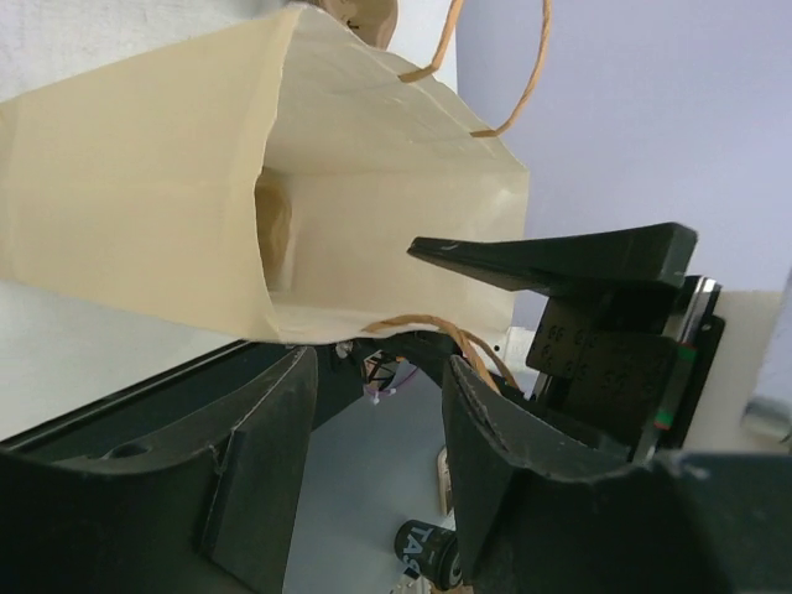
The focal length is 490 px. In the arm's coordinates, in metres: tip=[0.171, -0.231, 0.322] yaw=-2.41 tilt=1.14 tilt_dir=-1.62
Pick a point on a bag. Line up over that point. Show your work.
Bag: pixel (141, 163)
Where the gripper would land: (4, 279)
Gap right in the picture ≈ -0.013 m (measured parallel to the ground, though from here the point appears right of the landing spot)
Gap up in the picture ≈ 0.062 m
Picture right, in the arm's axes = (cos(yaw), sin(yaw)) = (cos(-2.41), sin(-2.41)) = (-0.744, -0.668)
Picture up, in the arm's axes = (-sin(yaw), cos(yaw)) = (0.668, -0.744)
Move = gap right * picture right + gap up * picture up = -0.013 * (-0.744, -0.668) + 0.062 * (0.668, -0.744) = (0.051, -0.037) m
Goal = tip + move = (0.171, -0.231) + (0.051, -0.037) = (0.222, -0.268) m
Length of the move = sqrt(0.051^2 + (-0.037)^2) = 0.063 m
Already lined up (within 0.02 m)? 0.063 >= 0.02, so no
